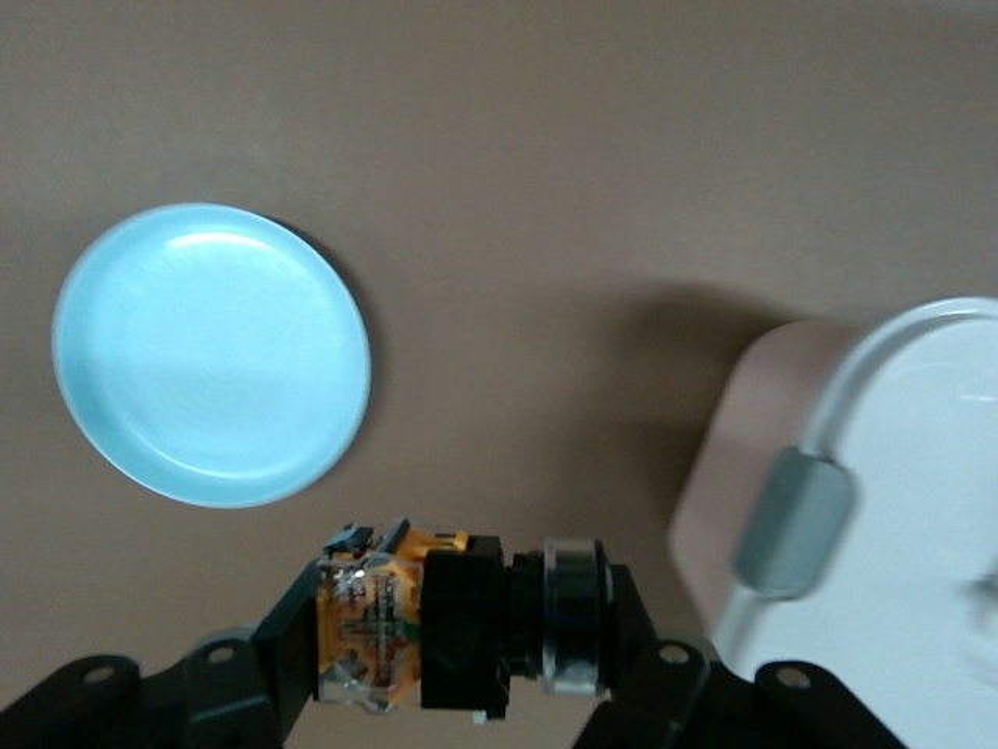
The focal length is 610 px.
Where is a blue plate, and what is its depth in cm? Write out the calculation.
Location: (212, 354)
Edges: (97, 241), (326, 470)
Span in the image = √((326 - 97)² + (470 - 241)²) = 324 px
True span ≈ 18.9 cm
Distance = focal length × true span / span in the image = 610 × 18.9 / 324 = 35.6 cm
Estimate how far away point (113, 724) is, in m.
0.10
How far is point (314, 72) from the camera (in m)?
0.35
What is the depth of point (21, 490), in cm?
39.0
